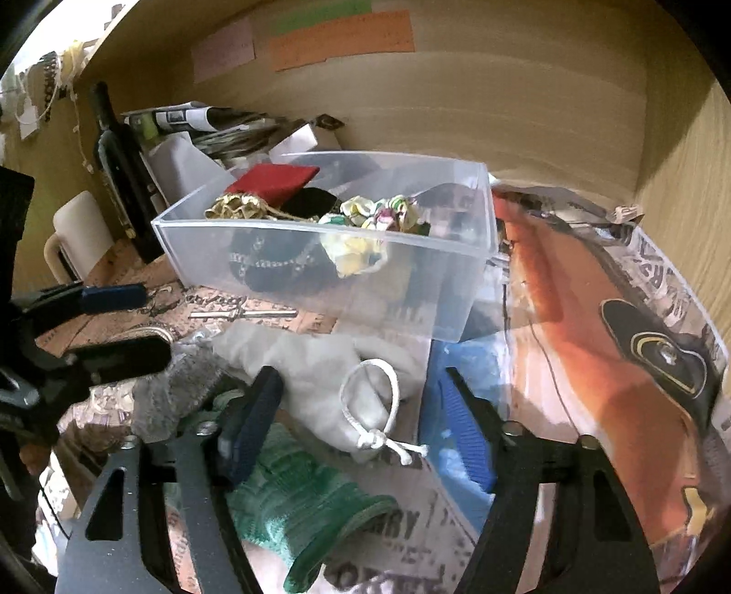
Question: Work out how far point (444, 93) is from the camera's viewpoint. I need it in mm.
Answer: Close to 264 mm.

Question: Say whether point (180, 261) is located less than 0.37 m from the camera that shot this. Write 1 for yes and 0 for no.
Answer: 1

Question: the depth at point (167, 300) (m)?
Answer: 0.234 m, roughly.

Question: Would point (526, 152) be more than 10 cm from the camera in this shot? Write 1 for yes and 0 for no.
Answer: 1

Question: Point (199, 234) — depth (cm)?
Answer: Depth: 17.8 cm.

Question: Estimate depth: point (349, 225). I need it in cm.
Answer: 20.6 cm from the camera.

